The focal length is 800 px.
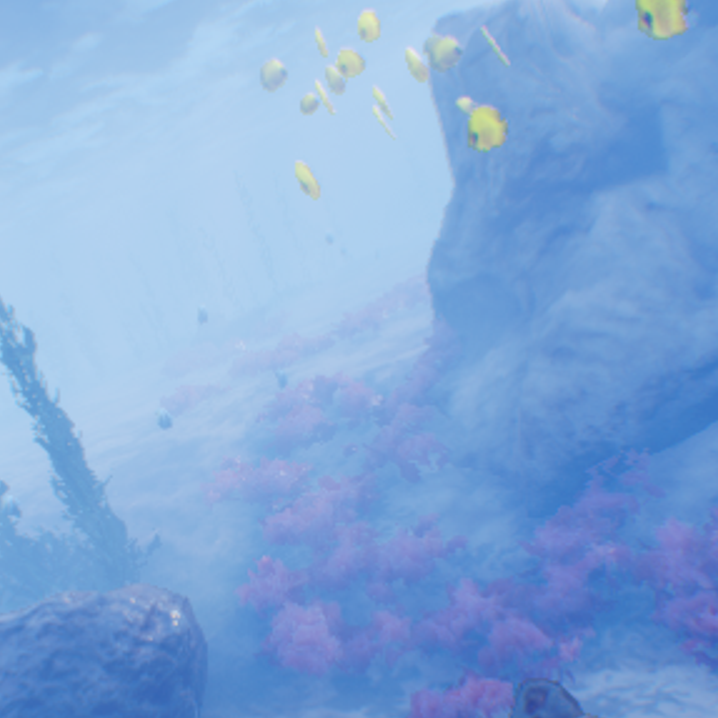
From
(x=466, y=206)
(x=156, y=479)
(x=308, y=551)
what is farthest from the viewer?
(x=156, y=479)

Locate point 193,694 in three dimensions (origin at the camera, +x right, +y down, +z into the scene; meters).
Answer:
(-2.29, 4.66, 10.34)

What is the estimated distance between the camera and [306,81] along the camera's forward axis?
58.9 meters

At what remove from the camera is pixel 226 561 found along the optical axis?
16.0 m

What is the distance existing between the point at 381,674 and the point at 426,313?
54.5ft

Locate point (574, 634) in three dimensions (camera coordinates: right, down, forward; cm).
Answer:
(289, 385, 1119)

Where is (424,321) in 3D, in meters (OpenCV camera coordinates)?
(1.81, -0.97, 25.91)

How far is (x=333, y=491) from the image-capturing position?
16399 mm

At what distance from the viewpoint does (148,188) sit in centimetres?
7965

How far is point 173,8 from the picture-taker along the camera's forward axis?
1175 inches

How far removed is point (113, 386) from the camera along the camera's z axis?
4276 centimetres

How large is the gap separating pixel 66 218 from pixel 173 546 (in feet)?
209

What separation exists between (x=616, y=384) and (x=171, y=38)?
1042 inches

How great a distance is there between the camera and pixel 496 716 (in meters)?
9.98

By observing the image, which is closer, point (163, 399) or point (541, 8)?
point (541, 8)

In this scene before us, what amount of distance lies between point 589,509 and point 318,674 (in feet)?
16.3

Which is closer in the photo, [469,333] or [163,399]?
[469,333]

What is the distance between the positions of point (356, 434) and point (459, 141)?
6.74 m

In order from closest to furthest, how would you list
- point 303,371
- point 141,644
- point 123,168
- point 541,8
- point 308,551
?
point 141,644, point 308,551, point 541,8, point 303,371, point 123,168

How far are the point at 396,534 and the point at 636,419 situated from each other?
14.0 ft

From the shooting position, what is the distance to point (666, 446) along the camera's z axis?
13.5m

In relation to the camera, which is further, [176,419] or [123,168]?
[123,168]

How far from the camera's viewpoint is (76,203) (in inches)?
2644
